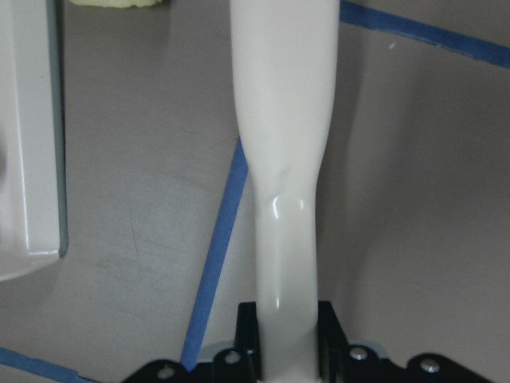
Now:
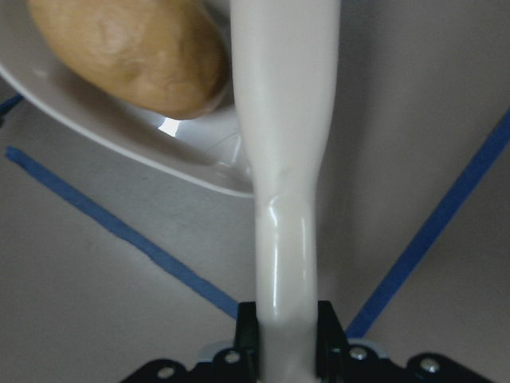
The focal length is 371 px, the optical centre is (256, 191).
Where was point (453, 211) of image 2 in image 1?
[230, 235]
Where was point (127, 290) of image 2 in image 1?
out of view
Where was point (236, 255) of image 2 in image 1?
[31, 348]
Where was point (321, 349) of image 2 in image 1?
on the gripper
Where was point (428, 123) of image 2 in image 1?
[175, 152]
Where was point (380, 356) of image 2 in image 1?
on the gripper
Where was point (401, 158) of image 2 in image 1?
[161, 197]
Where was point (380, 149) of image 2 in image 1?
[137, 193]
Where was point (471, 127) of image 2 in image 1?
[219, 144]
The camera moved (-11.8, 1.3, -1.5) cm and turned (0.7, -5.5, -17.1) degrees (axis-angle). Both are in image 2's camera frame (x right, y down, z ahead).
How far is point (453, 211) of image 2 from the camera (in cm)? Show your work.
Match in image 1: (230, 235)
Lens distortion: small
Without the rotation = (230, 235) rotated by (-0.7, 5.5, 17.1) degrees = (253, 235)
Shift in x = 253 − 453 = -200 px
Pixels from centre = 253 − 256 = -3 px
Depth = (focal length × move right − pixels from centre × move ahead) / shift = (371 × (-11.8) − (-3) × (-1.5)) / (-200) = (-4377.8 − 4.5) / (-200) = -4382.3 / (-200) = 21.9 cm
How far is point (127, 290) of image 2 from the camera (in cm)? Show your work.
Match in image 1: out of view, so can't triangulate
Estimated depth ≈ 25.4 cm
